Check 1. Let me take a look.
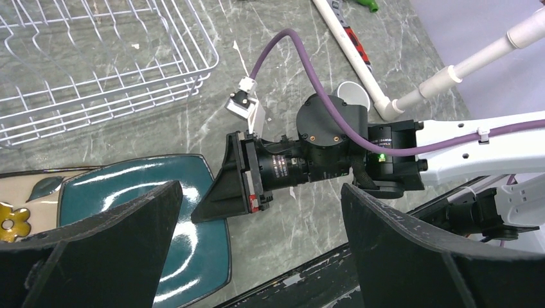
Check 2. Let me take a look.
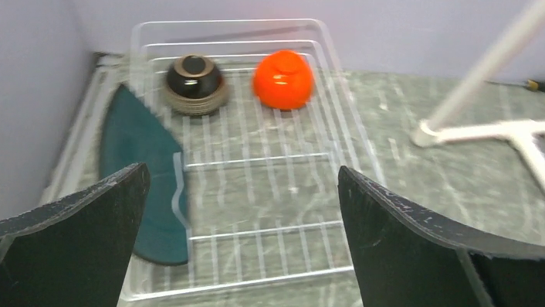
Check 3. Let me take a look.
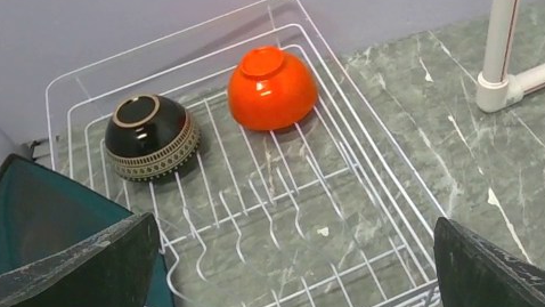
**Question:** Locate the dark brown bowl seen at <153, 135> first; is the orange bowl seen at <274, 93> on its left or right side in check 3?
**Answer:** right

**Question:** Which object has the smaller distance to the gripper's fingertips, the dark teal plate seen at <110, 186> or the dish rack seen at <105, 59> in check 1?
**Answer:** the dark teal plate

